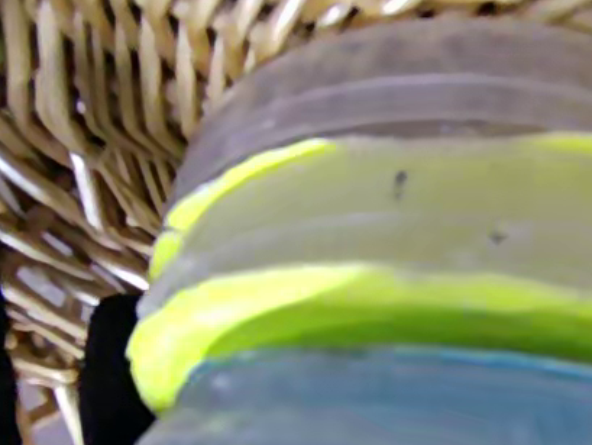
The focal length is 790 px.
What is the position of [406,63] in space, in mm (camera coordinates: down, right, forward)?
(-17, 12, 89)

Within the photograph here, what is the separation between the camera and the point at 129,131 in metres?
0.12

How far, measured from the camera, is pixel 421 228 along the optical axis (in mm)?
71

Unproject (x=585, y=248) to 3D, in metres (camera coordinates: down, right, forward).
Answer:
(0.002, 0.025, 0.069)

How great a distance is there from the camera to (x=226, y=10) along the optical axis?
9.9cm

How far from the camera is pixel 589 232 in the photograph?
7.0cm

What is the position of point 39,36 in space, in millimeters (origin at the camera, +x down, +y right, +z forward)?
(-22, -32, 102)

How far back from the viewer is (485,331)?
68mm

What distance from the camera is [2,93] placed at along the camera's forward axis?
0.11m

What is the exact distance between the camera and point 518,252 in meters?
0.07

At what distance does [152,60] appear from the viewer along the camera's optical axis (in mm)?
108

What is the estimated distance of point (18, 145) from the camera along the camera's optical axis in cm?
11.6
